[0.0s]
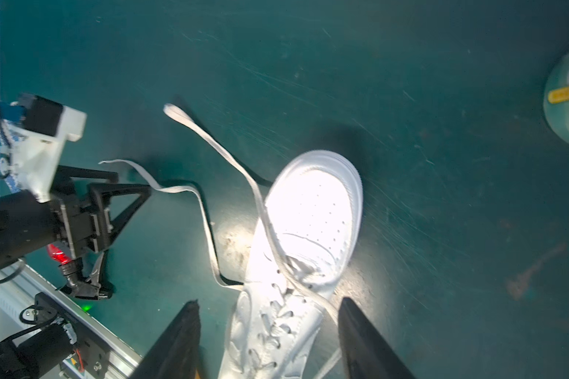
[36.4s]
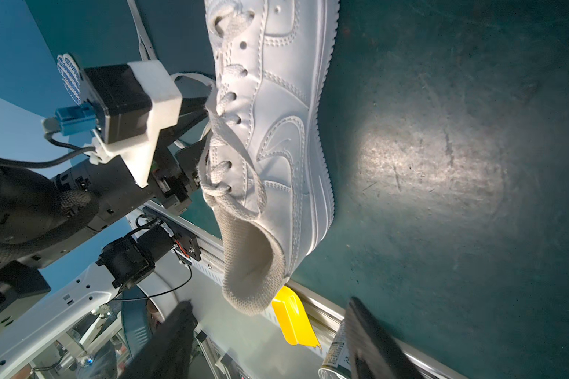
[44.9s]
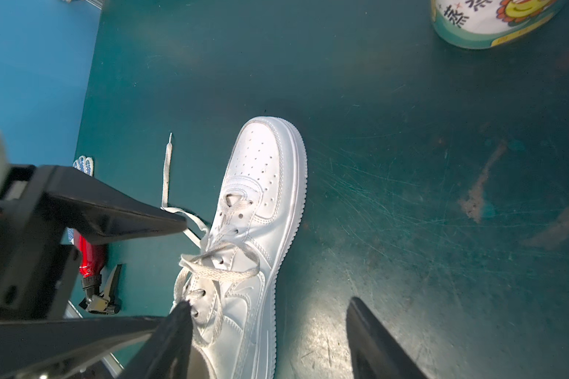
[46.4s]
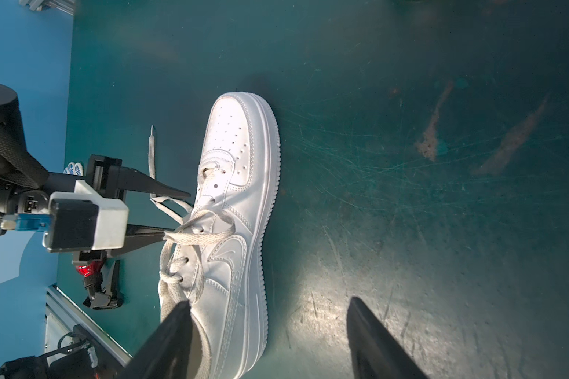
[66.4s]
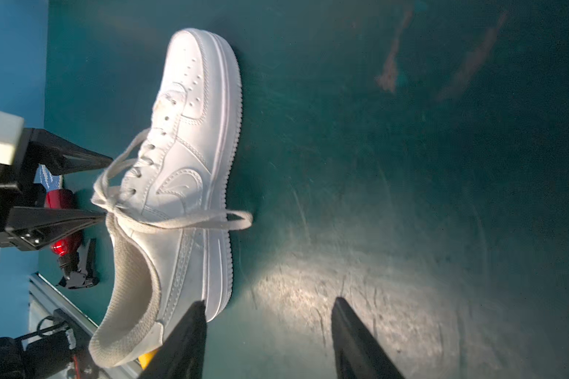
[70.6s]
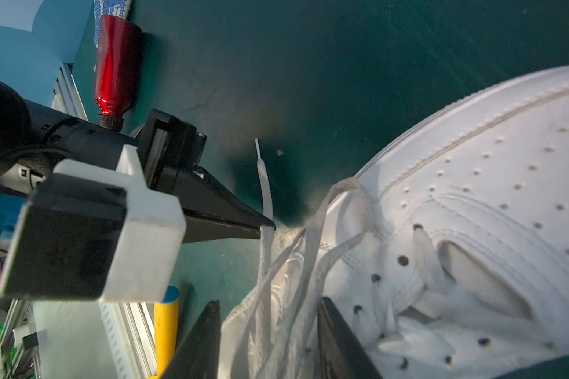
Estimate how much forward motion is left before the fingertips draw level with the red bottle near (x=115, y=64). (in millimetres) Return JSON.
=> {"estimate_mm": 287}
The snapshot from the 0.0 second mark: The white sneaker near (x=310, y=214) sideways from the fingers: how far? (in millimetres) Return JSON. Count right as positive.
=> {"right_mm": 41}
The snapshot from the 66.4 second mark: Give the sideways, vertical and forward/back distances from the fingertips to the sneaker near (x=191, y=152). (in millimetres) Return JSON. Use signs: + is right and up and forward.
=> {"right_mm": -60, "up_mm": 4, "forward_mm": 137}
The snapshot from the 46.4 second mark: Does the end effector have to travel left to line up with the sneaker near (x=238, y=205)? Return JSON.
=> {"estimate": true}
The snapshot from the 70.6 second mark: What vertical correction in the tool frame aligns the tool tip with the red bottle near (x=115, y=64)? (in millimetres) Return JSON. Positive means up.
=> {"up_mm": 58}
